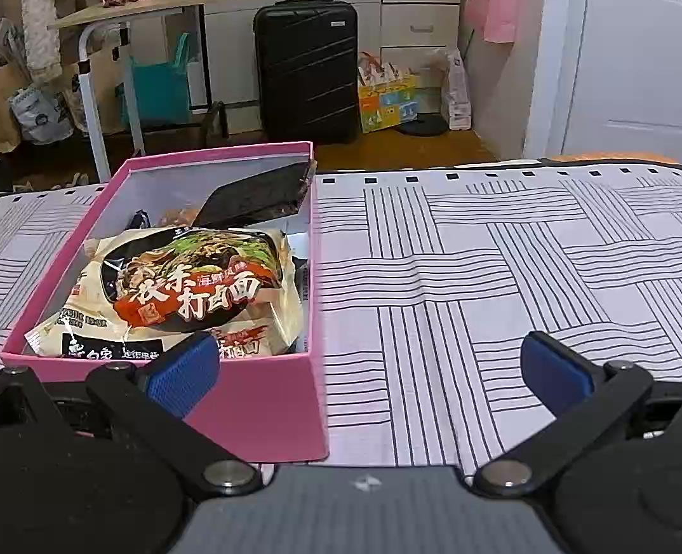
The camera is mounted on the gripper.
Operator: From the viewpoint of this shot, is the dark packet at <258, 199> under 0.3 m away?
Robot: nope
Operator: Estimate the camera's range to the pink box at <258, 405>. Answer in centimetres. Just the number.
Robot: 25.9
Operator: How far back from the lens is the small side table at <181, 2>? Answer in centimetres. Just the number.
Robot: 80.8
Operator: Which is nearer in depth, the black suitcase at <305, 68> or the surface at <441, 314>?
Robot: surface at <441, 314>
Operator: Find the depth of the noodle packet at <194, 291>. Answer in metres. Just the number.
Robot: 0.274
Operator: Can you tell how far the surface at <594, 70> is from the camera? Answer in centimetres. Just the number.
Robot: 123.4
